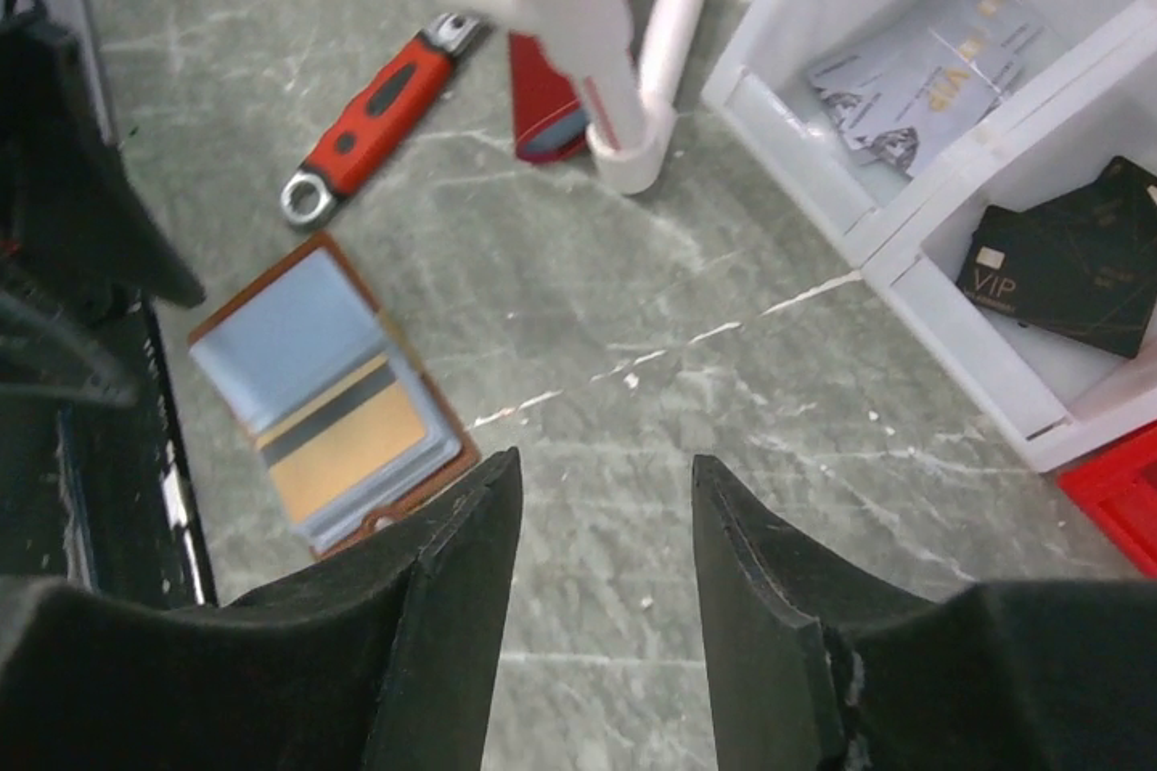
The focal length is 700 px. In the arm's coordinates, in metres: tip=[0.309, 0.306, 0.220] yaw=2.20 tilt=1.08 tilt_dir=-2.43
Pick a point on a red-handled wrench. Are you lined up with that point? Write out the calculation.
Red-handled wrench: at (383, 113)
Going straight down, the gripper lands at: (682, 501)
Error right in the picture ~ -0.168 m
Error up in the picture ~ 0.218 m
Picture right, in the arm's axes = (cos(yaw), sin(yaw)) = (cos(2.20), sin(2.20)) = (-0.589, 0.808)
Picture up, in the arm's axes = (-sin(yaw), cos(yaw)) = (-0.808, -0.589)
Move = error right * picture right + error up * picture up = -0.168 * (-0.589, 0.808) + 0.218 * (-0.808, -0.589) = (-0.077, -0.264) m
Goal = tip + move = (0.309, 0.306) + (-0.077, -0.264) = (0.232, 0.042) m
Length of the move = sqrt((-0.077)**2 + (-0.264)**2) = 0.275 m
Lined up (within 0.02 m)? 0.275 >= 0.02, so no
